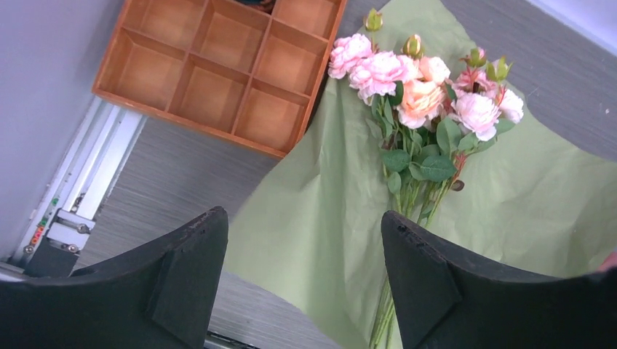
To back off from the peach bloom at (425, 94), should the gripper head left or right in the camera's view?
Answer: Left.
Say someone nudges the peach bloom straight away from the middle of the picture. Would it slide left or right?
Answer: Right.
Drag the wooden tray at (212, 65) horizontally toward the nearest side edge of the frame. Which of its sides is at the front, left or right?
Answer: Left.
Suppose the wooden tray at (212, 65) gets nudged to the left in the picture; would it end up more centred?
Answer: No.
